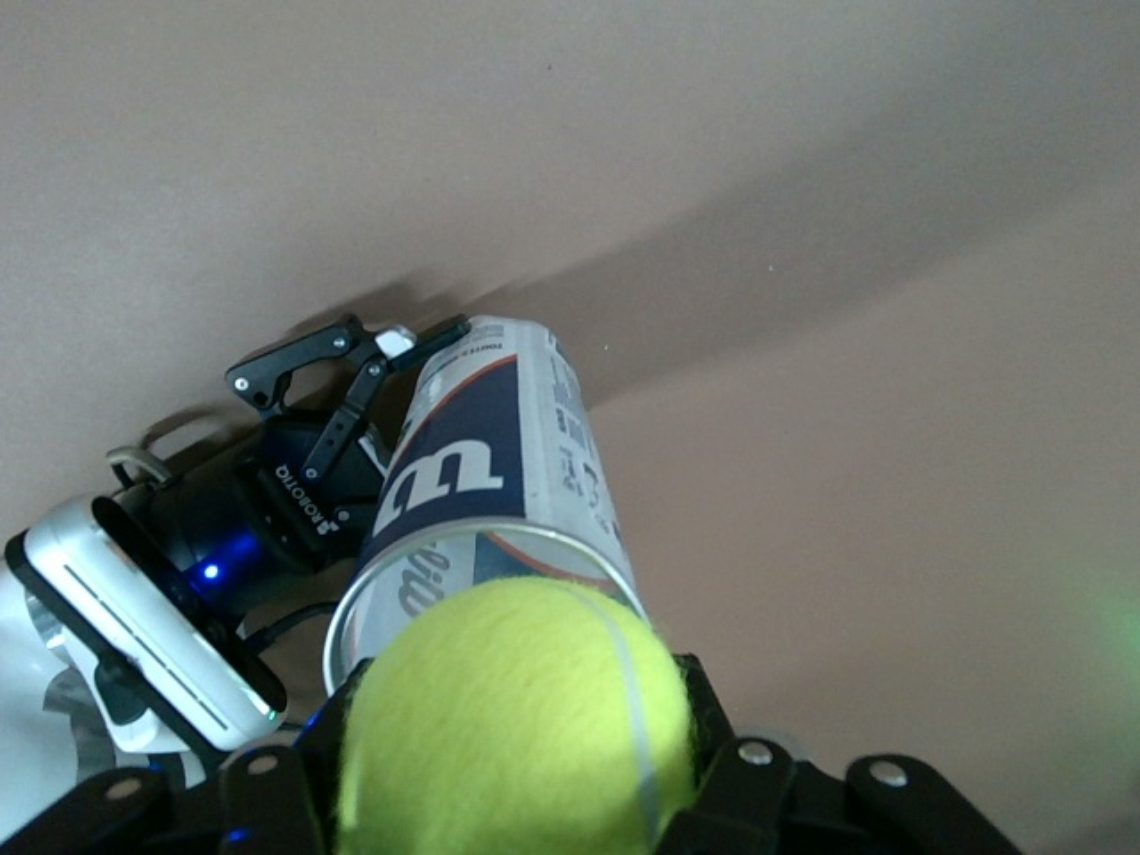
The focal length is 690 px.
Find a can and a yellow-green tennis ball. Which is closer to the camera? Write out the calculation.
Can: at (496, 490), depth ~ 16.4 cm
Yellow-green tennis ball: at (521, 720), depth ~ 10.6 cm
Comparison: 10.6 < 16.4
Answer: yellow-green tennis ball
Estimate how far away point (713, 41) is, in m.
0.287
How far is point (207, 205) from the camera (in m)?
0.302
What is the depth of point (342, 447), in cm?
30.9
